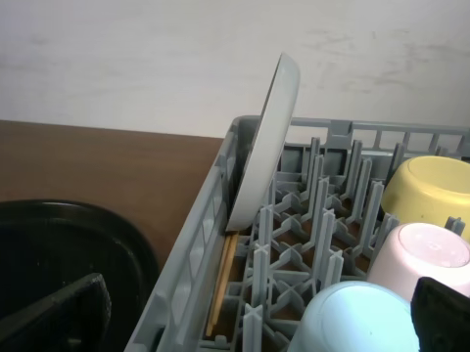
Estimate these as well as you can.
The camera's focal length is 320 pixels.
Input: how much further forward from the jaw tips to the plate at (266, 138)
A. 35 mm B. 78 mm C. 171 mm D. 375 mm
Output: C
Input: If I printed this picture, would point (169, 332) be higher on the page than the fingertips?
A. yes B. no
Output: B
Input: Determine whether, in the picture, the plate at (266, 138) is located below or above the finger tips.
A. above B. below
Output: A
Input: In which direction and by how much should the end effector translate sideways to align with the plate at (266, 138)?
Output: 5 mm right
